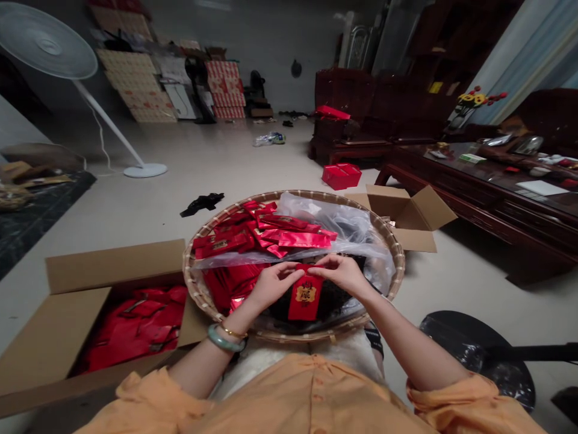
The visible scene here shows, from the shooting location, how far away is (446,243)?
44.67 inches

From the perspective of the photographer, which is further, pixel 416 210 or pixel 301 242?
pixel 416 210

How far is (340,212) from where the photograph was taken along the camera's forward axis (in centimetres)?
66.0

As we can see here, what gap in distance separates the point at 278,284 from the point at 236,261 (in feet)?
0.79

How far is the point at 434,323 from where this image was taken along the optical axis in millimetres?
758

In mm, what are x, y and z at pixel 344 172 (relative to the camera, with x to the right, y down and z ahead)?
(514, -546, 1662)

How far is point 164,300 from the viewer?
752 millimetres

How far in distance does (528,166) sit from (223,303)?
1.95m

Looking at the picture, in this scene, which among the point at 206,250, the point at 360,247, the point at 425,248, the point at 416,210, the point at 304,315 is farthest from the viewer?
the point at 416,210

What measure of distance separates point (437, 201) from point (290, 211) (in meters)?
0.84

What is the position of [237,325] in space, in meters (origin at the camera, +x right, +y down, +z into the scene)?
(-0.081, 0.231, 0.318)

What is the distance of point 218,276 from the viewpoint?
541 millimetres

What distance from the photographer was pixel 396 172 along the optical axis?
1.44 meters

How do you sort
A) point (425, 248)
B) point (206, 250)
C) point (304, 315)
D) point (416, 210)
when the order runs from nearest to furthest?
point (304, 315) < point (206, 250) < point (425, 248) < point (416, 210)

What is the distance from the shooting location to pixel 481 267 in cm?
103.1

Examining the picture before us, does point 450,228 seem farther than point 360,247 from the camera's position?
Yes

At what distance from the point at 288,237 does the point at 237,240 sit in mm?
159

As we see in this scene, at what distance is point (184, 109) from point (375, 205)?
4.30 meters

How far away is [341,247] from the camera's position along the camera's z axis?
510mm

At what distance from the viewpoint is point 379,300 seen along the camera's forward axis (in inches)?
11.87

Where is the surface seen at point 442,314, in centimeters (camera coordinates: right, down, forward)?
(71.2, 59.8, 78.7)

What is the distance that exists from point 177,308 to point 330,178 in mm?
1558
